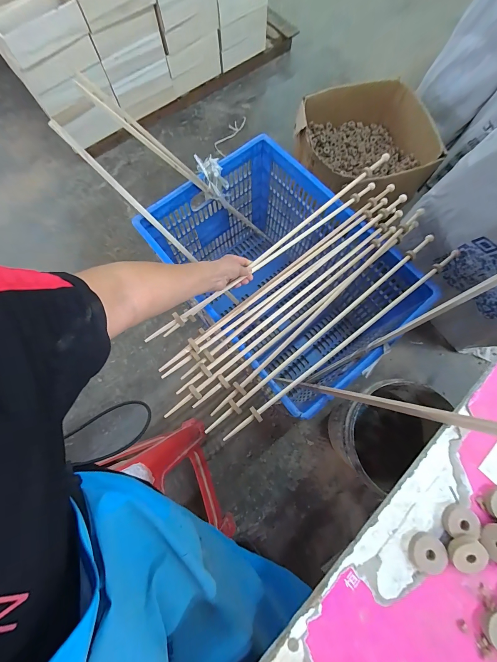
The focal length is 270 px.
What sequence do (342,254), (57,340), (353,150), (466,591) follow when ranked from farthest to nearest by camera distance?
(353,150) > (342,254) > (466,591) > (57,340)

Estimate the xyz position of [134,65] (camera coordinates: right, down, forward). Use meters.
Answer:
(-0.422, -0.982, 1.002)

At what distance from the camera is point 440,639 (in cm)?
28.3

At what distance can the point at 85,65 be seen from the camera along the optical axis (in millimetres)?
927

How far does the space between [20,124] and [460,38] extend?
5.863 feet

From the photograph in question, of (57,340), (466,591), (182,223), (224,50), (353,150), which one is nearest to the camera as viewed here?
(57,340)

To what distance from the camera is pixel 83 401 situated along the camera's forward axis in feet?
3.128

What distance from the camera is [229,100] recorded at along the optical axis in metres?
1.281

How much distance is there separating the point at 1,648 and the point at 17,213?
1490 mm

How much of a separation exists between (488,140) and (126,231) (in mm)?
1210

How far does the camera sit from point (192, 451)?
30.77 inches

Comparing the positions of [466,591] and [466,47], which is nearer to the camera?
[466,591]

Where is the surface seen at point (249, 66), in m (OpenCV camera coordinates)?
(0.005, -1.233, 1.263)

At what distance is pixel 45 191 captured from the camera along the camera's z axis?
3.972ft

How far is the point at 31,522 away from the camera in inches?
7.38

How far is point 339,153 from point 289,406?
3.142 ft

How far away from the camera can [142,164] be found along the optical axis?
1237mm

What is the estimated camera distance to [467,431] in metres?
0.327

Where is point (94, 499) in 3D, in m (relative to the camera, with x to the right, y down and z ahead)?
(-0.187, 0.205, 0.335)

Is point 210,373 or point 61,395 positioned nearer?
point 61,395

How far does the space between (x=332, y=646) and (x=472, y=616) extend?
147 mm

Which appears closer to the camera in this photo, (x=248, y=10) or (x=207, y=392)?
(x=207, y=392)

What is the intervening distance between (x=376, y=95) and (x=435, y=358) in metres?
0.933
